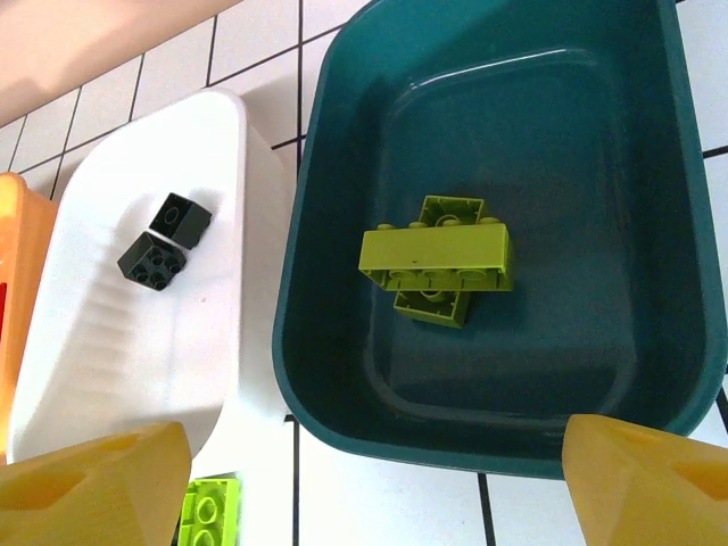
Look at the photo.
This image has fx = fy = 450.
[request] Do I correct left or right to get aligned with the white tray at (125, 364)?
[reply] left
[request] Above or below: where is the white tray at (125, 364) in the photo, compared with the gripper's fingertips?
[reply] above
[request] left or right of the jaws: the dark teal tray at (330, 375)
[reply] left
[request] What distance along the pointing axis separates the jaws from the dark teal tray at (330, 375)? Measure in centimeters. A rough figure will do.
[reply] 11 cm
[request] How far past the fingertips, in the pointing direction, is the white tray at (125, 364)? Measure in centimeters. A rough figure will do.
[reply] 19 cm
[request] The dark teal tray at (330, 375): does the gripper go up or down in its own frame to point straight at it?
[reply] down
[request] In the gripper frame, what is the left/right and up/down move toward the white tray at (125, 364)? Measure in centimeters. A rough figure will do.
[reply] 17 cm left, 12 cm down
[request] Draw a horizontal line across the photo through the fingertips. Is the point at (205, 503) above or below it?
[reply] below
